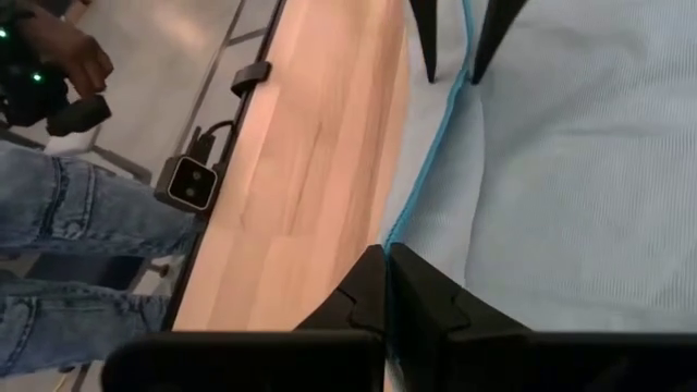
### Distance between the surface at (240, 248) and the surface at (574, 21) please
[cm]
32.2 cm

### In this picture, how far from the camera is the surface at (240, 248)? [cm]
Roughly 32.3 cm from the viewpoint.

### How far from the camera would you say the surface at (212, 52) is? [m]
I'd say 2.285 m.

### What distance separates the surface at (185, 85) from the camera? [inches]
Close to 90.0 in.

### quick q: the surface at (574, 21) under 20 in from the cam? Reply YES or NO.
YES

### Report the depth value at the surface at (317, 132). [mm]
The depth is 335 mm.

